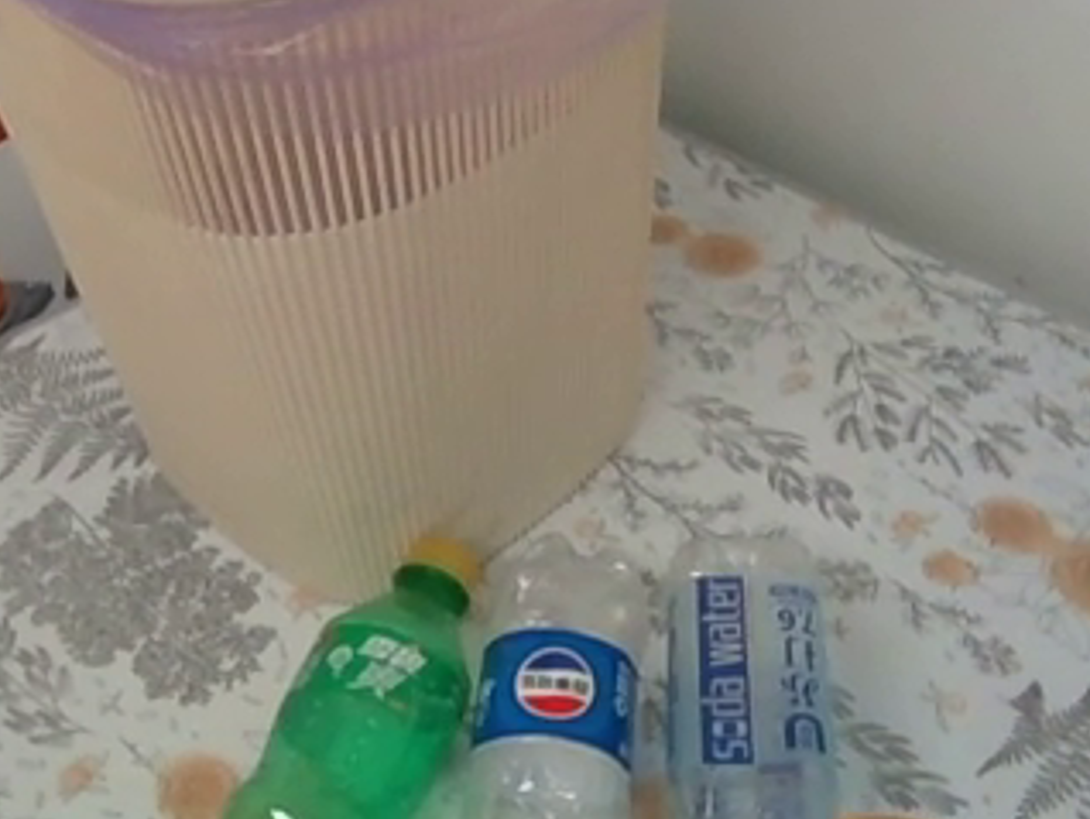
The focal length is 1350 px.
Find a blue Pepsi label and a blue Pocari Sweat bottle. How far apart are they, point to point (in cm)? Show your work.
Blue Pepsi label: pixel (553, 683), depth ≈ 45.5 cm
Blue Pocari Sweat bottle: pixel (748, 639), depth ≈ 45.9 cm
Gap in the image plane ≈ 6.8 cm
Depth gap = 45.9 - 45.5 = 0.4 cm
Distance = sqrt(gap in the image plane^2 + depth gap^2) = sqrt(6.8^2 + 0.4^2) = 6.8 cm
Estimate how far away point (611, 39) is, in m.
0.471
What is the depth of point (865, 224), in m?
0.724
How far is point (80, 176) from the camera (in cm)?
46.5
